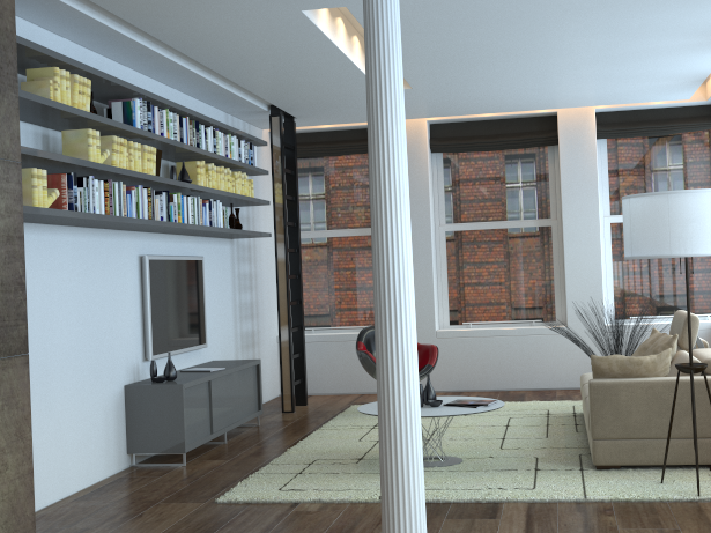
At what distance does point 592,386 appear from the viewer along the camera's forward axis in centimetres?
657

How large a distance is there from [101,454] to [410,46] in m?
3.66

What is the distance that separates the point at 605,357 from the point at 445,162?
210 inches

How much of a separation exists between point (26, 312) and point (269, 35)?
2.68 m

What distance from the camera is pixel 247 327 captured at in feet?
34.7

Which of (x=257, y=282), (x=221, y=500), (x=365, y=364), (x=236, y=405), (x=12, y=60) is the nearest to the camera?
(x=12, y=60)

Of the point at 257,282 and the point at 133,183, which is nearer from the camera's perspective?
the point at 133,183

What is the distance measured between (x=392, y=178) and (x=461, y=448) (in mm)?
3847

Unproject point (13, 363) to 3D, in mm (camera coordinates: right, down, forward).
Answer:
(-1741, 494, 5244)

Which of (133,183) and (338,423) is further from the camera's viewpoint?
(338,423)

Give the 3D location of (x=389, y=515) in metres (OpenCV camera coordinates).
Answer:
(0.14, 1.02, 4.22)

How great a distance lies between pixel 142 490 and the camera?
667cm

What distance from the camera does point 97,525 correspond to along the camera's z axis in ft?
18.9

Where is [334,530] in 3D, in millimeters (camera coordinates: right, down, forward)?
(-109, 1390, 5417)

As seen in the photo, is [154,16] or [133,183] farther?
[133,183]

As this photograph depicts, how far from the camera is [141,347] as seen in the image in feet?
25.8

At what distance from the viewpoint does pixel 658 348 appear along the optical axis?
733 centimetres

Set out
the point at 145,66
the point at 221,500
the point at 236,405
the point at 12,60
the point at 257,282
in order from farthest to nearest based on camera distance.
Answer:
the point at 257,282 → the point at 236,405 → the point at 145,66 → the point at 221,500 → the point at 12,60

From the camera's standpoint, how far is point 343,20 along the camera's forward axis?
771 cm

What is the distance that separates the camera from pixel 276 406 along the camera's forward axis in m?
10.7

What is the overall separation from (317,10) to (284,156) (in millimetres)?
3935

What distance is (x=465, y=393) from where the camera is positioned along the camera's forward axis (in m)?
11.1

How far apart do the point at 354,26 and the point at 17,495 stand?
14.8 feet
